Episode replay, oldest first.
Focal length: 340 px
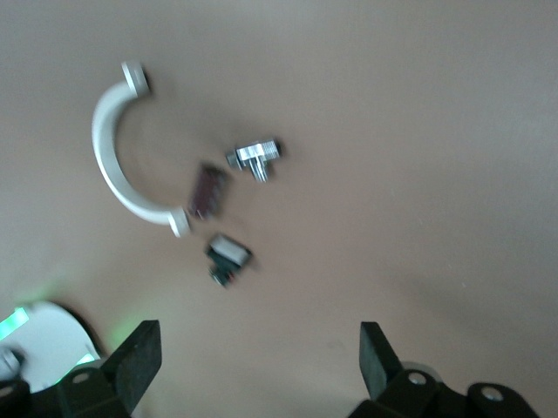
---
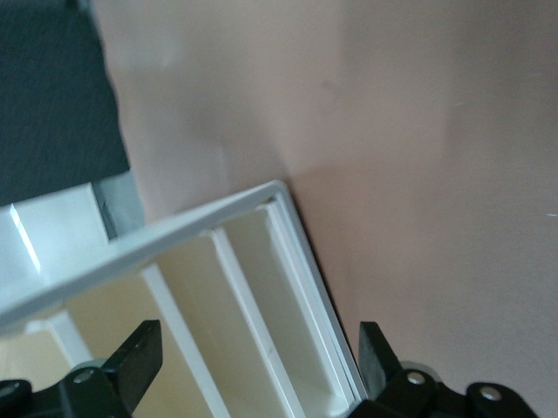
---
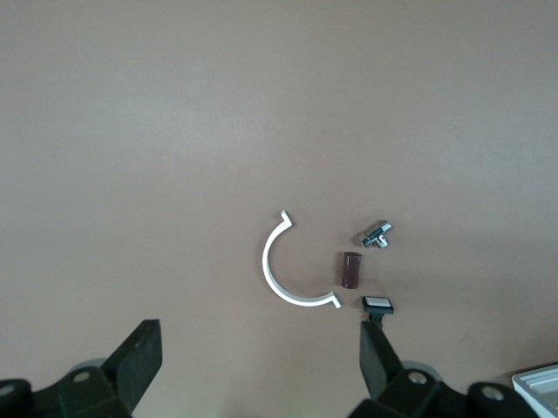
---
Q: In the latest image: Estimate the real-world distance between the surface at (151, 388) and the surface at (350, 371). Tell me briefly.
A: Best guess: 0.390 m.
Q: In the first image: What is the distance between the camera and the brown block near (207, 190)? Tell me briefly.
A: 0.383 m, roughly.
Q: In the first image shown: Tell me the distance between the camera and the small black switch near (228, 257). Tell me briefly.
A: It's 0.401 m away.
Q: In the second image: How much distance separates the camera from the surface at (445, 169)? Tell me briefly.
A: Roughly 0.230 m from the viewpoint.
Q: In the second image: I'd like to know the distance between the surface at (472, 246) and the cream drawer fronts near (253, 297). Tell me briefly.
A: About 0.187 m, straight-line.
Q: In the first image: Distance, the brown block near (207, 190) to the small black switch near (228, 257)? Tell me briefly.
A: Approximately 0.083 m.
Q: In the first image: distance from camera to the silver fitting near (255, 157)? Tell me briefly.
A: Around 0.356 m.
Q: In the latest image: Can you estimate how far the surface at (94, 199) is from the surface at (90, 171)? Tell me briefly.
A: About 0.053 m apart.
